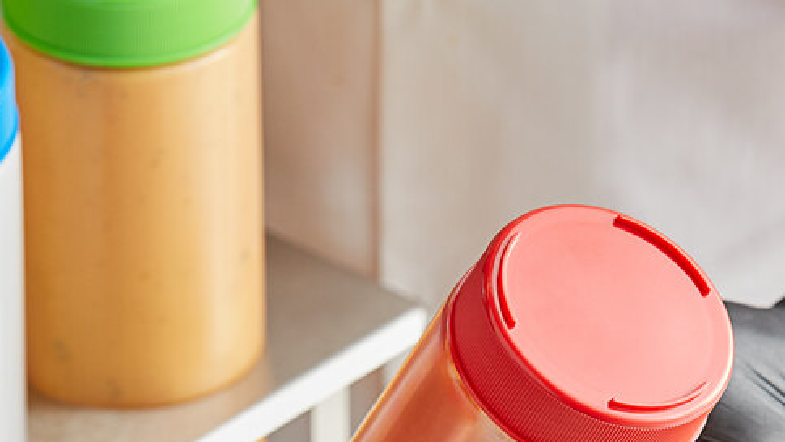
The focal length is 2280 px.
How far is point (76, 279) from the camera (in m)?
0.732
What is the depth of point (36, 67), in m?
0.695
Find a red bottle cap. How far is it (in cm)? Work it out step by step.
Pixel: (591, 339)
Opposite edges: (478, 264), (704, 413)
Span in the image = sqrt((704 - 478)^2 + (413 - 264)^2) = 271 px
Physical span: about 6.2 cm
Distance from the camera = focal length * physical span / span in the image = 2280 * 6.2 / 271 = 52.2 cm
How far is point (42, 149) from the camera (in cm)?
70.9
